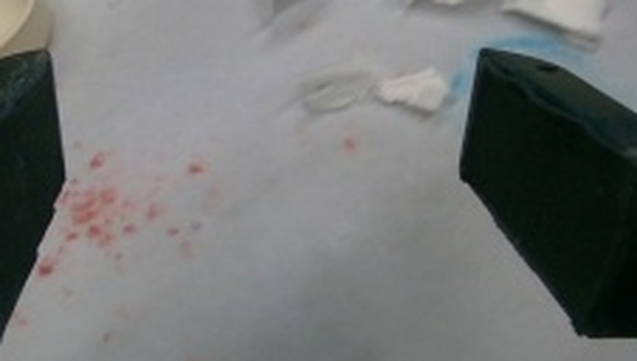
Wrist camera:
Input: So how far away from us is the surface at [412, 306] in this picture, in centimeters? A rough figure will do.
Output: Approx. 15 centimeters
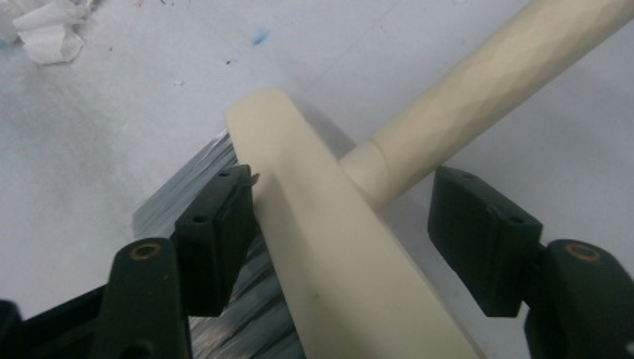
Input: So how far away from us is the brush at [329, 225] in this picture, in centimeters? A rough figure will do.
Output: Approx. 8 centimeters
